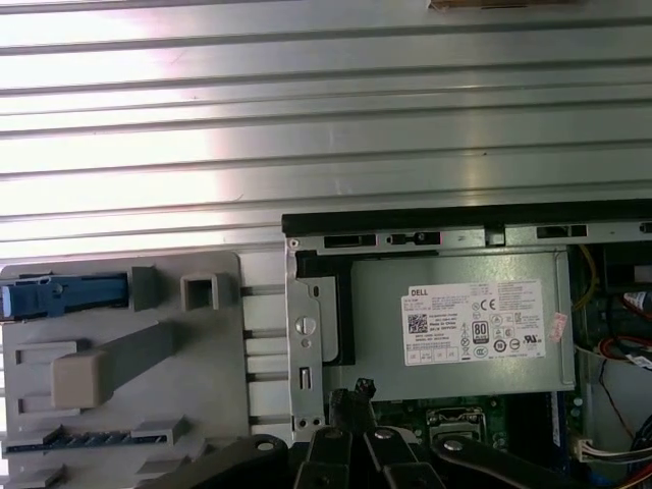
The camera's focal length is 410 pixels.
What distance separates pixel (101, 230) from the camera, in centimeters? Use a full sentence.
Looking through the camera, pixel (101, 230) is about 37.3 cm away.
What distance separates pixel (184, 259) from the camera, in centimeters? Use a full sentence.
Looking through the camera, pixel (184, 259) is about 36.9 cm away.
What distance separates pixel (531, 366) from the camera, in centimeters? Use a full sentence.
Looking through the camera, pixel (531, 366) is about 21.7 cm away.
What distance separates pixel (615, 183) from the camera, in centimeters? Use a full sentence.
Looking through the camera, pixel (615, 183) is about 37.7 cm away.
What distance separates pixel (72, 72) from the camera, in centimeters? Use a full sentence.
Looking through the camera, pixel (72, 72) is about 37.6 cm away.
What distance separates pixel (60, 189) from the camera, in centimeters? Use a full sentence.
Looking through the camera, pixel (60, 189) is about 37.3 cm away.
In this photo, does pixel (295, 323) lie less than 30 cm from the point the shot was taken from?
Yes
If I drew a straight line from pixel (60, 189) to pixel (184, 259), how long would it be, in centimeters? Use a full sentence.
Measured in 3D, the distance from pixel (60, 189) to pixel (184, 259) is 13.5 cm.
